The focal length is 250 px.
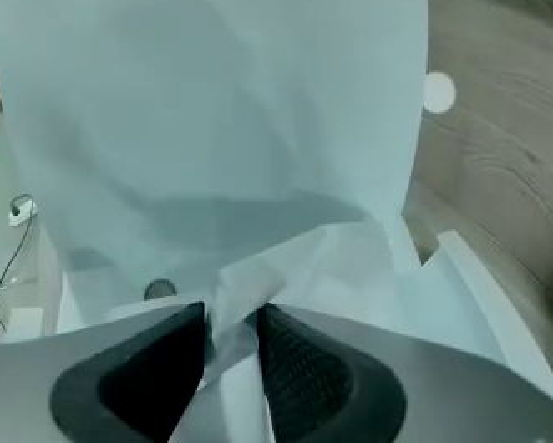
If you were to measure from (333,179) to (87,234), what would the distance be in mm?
195

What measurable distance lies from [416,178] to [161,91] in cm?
33.2

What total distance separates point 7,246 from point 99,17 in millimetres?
937

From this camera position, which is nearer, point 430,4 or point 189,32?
point 189,32

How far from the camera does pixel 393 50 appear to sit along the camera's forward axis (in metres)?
0.153

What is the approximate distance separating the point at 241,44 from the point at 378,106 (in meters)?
0.111

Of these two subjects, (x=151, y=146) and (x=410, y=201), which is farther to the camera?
(x=410, y=201)

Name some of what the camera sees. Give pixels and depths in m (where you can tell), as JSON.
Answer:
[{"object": "raised cover", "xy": [199, 79], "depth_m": 0.128}, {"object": "crumpled sheet", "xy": [231, 440]}]

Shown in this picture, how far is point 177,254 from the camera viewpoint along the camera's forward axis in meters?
0.191

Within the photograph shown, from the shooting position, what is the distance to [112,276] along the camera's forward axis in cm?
17.8

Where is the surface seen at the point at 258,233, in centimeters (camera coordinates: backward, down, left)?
(-20.2, 1.0, 1.4)

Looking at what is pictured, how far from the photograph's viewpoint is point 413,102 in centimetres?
18.2

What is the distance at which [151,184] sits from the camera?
0.154 metres

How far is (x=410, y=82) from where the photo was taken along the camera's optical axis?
17.1 cm

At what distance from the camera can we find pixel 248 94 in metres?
0.142

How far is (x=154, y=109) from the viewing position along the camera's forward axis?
0.129 meters

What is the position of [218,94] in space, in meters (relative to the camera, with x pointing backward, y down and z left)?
(-0.136, -0.076, 0.034)
